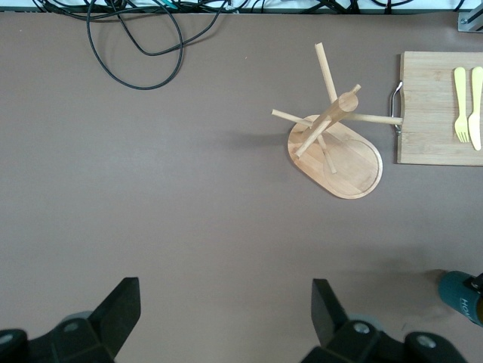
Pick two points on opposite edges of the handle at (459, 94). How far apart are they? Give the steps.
Real size ≈ 10.0 cm
Opposite edges: (459, 66), (460, 114)
Size in the image = √((460 - 459)² + (114 - 66)²) = 48 px
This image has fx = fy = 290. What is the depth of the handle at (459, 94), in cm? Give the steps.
Distance from the camera = focal length · real size / size in the image = 290 · 10.0 / 48 = 60.4 cm
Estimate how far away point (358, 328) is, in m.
0.103
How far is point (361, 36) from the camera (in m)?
0.640
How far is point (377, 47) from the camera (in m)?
0.639
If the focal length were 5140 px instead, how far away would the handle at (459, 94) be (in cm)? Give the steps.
Distance from the camera = focal length · real size / size in the image = 5140 · 10.0 / 48 = 1070.8 cm
